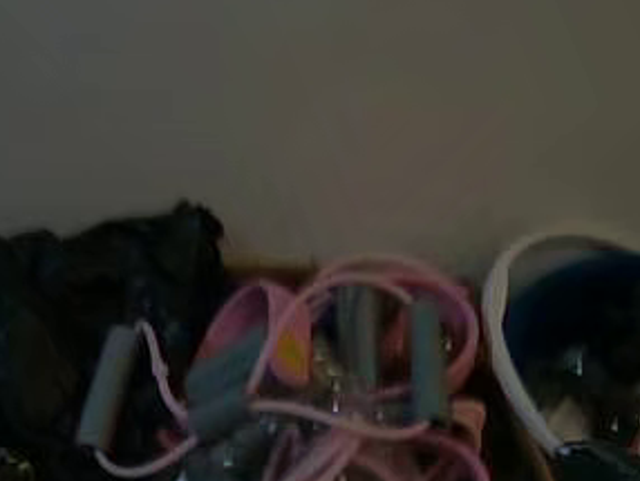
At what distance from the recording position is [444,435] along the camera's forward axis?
634mm

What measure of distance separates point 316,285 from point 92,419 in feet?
0.620

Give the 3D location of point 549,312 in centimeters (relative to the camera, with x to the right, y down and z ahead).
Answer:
(19.2, 6.2, 79.1)

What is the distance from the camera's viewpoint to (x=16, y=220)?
0.768m

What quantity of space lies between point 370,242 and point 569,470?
711 millimetres

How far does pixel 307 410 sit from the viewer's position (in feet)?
1.965

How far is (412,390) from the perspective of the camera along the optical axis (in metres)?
0.635

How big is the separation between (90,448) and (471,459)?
0.877ft

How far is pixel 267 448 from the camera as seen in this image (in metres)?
0.616

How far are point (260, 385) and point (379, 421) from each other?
0.282 ft

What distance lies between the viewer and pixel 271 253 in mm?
815

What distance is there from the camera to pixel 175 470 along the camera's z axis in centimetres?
62.4

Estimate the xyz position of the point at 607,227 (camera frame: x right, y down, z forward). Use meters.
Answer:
(0.252, -0.010, 0.844)

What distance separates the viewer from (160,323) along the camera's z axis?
0.682m

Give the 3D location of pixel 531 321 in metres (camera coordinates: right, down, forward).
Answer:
(0.174, 0.068, 0.776)

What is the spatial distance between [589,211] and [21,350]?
0.499 m

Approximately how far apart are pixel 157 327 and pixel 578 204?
0.386 m

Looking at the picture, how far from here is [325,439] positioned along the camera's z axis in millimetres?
602
